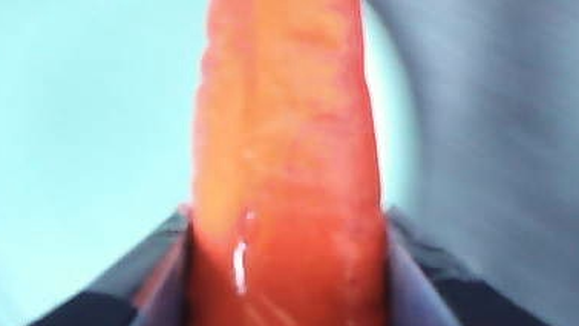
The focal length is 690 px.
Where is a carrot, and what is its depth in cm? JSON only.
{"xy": [287, 222], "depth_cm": 11.5}
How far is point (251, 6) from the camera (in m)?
0.13
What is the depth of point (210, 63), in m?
0.14
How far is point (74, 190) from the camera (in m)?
0.27
